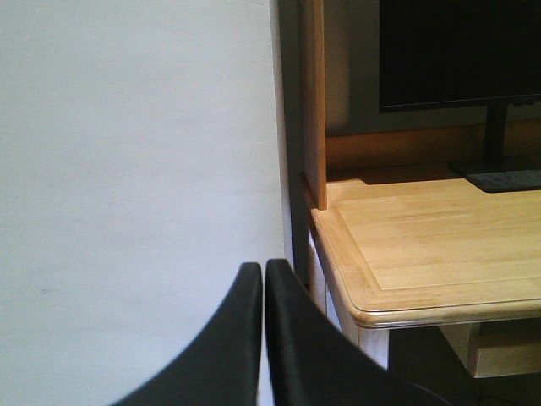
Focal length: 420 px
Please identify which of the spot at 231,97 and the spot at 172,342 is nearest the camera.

spot at 231,97

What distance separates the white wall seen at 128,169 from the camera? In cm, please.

73.5

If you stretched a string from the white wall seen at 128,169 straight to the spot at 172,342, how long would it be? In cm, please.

36.7

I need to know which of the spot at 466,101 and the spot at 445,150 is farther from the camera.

spot at 445,150

